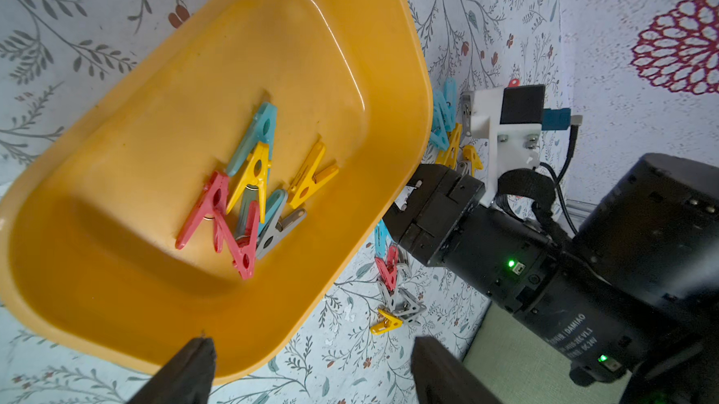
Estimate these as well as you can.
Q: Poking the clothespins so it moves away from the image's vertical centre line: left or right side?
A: Right.
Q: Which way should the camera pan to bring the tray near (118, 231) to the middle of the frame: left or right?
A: Left.
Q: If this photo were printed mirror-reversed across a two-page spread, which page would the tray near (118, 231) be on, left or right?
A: Right.
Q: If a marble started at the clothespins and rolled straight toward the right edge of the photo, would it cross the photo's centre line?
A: Yes.
